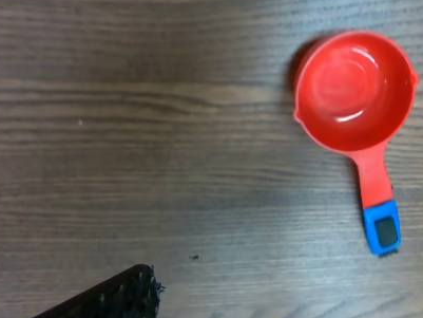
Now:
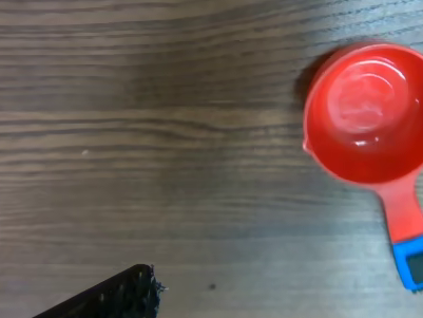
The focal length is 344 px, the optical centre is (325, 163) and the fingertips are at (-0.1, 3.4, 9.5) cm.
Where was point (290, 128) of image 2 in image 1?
[277, 105]
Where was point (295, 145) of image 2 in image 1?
[281, 120]
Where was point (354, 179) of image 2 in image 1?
[336, 147]
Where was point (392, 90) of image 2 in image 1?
[365, 75]
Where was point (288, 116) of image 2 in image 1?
[276, 95]
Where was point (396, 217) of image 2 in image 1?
[367, 182]
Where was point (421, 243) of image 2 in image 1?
[388, 208]
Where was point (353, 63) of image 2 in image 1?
[335, 49]
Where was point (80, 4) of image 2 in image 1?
out of view
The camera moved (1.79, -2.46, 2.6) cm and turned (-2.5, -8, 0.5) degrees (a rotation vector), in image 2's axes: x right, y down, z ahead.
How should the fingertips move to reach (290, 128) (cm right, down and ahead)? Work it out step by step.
Match in image 1: (277, 105)
Lens distortion: small
Without the rotation = (277, 105) rotated by (2.5, 8, -0.5) degrees = (325, 90)
Shift in y = 90 - 128 = -38 px
Pixels from centre = 90 - 163 = -73 px
Depth = (focal length · move down - pixels from centre · move ahead) / shift = (344 · (-2.46) - (-73) · 2.6) / (-38) = (-846.24 - (-189.8)) / (-38) = -656.44 / (-38) = 17.3 cm
Right of the camera = (x - centre x) · depth / focal length = (290 - 325) · 17.3 / 344 = -1.8 cm
Down from the camera = (y - centre y) · depth / focal length = (128 - 163) · 17.3 / 344 = -1.8 cm
Offset = (right, down, depth) - fingertips = (-1.8, -1.8, 17.3) - (-0.1, 3.4, 9.5) = (-1.7, -5.2, 7.8) cm
Between the fingers? no
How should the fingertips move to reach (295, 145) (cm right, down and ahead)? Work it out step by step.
Match in image 1: (281, 120)
Lens distortion: small
Without the rotation = (281, 120) rotated by (2.5, 8, -0.5) degrees = (329, 105)
Shift in y = 105 - 145 = -40 px
Pixels from centre = 105 - 163 = -58 px
Depth = (focal length · move down - pixels from centre · move ahead) / shift = (344 · (-2.46) - (-58) · 2.6) / (-40) = (-846.24 - (-150.8)) / (-40) = -695.44 / (-40) = 17.4 cm
Right of the camera = (x - centre x) · depth / focal length = (295 - 325) · 17.4 / 344 = -1.5 cm
Down from the camera = (y - centre y) · depth / focal length = (145 - 163) · 17.4 / 344 = -0.9 cm
Offset = (right, down, depth) - fingertips = (-1.5, -0.9, 17.4) - (-0.1, 3.4, 9.5) = (-1.4, -4.3, 7.9) cm
Between the fingers? no
